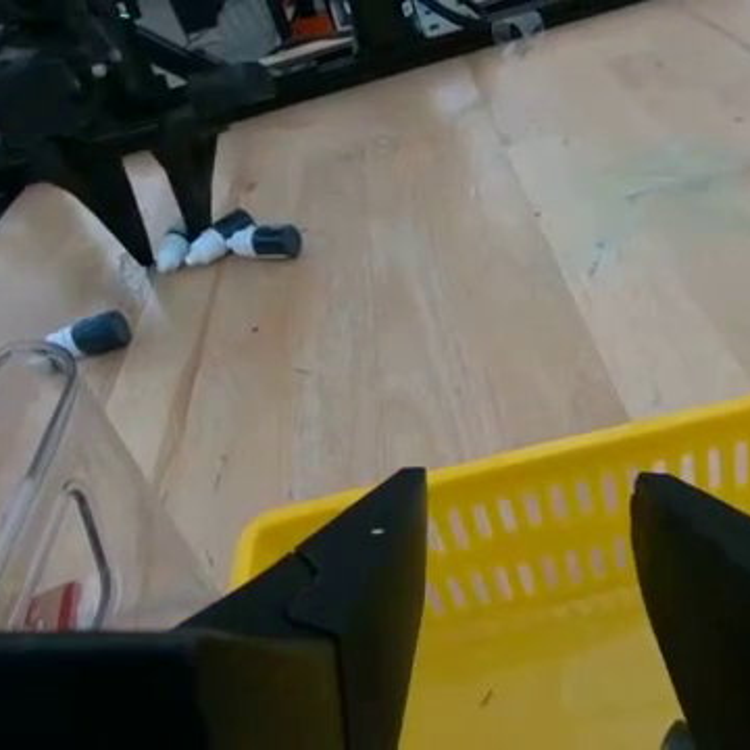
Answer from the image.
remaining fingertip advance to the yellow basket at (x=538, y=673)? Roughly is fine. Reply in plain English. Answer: 0.05 meters.
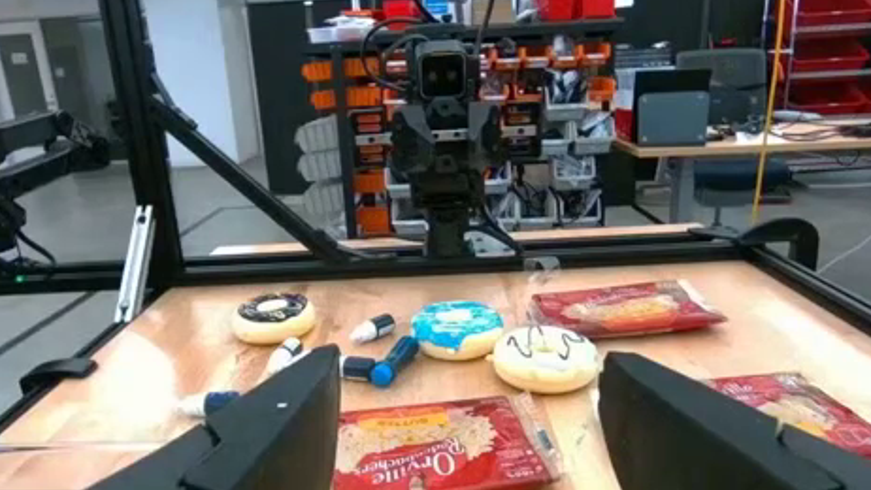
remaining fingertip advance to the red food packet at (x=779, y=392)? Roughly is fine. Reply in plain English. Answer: 0.27 meters.
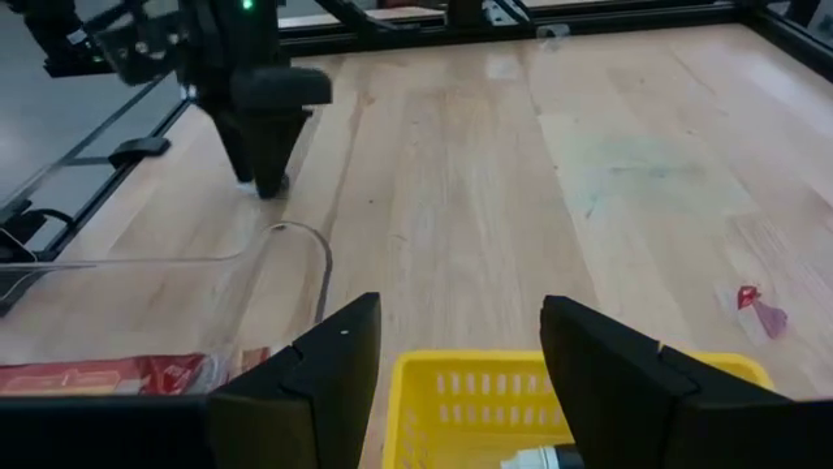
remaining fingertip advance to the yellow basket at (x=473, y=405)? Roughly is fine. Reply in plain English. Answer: 0.07 meters.
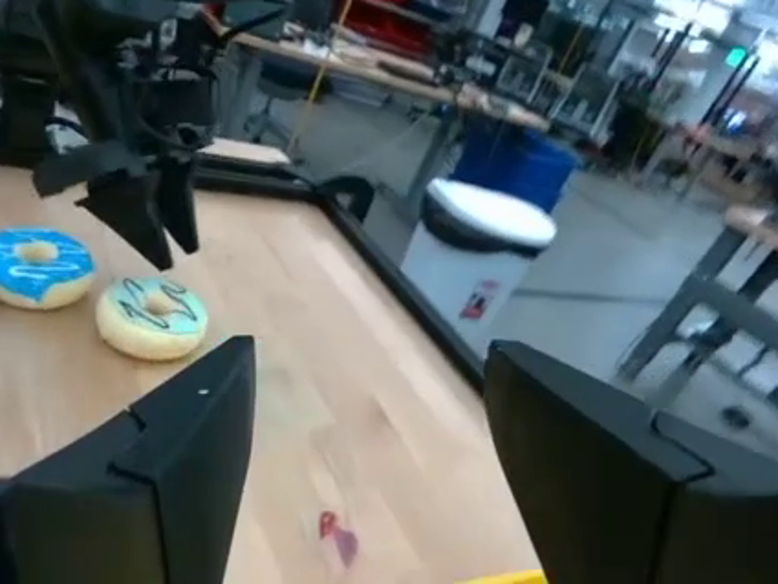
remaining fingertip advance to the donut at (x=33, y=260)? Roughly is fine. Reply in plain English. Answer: 0.32 meters.
